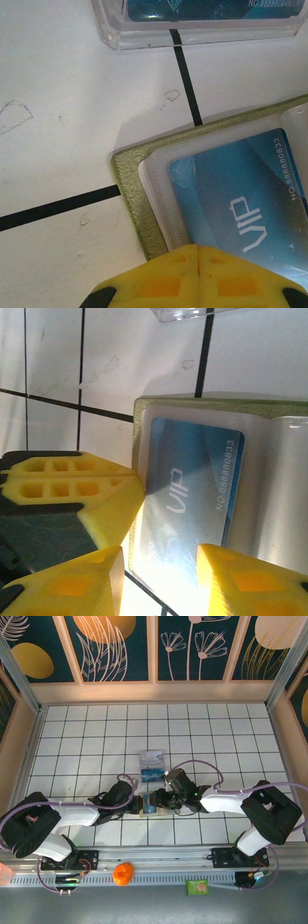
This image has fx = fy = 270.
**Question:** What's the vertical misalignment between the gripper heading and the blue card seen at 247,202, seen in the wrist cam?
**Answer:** Moving 0.5 in up aligns it.

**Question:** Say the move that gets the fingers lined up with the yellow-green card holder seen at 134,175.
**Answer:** 0.9 in to the left and 1.0 in up, then it's aligned.

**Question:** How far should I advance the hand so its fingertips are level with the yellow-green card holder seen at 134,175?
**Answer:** Estimated 0.5 in.

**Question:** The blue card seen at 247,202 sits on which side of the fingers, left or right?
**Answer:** I'm going with right.

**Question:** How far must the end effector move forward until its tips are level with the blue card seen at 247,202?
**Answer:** Approximately 0.7 in.

